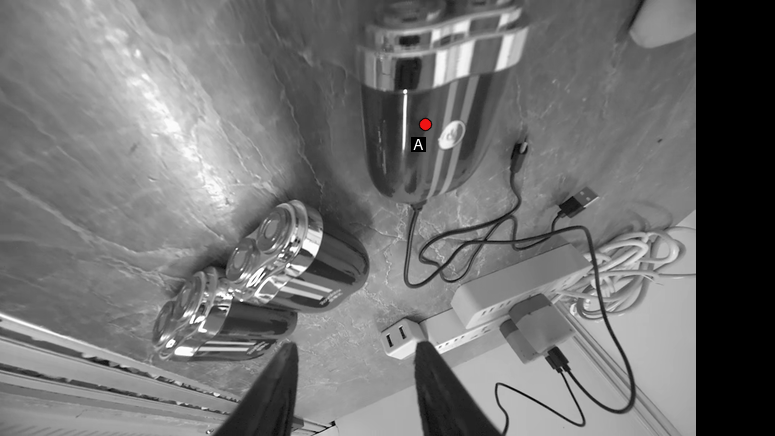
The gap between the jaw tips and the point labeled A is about 3.3 inches.
